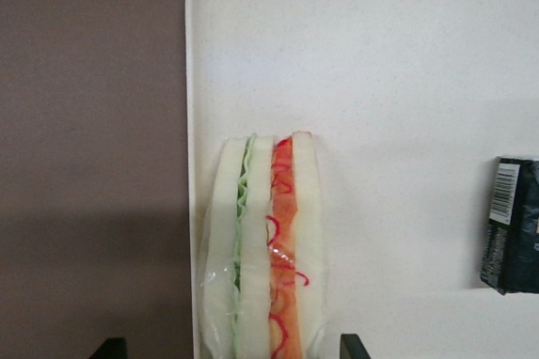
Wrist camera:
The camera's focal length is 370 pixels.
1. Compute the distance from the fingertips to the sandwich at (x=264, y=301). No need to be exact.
around 3 cm
